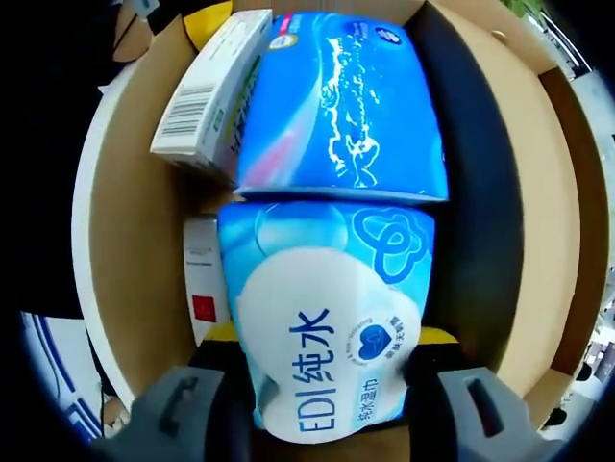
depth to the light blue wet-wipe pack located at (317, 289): 0.076 metres
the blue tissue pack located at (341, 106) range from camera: 0.079 metres
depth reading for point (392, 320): 0.081 metres
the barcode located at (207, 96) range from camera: 0.065 metres
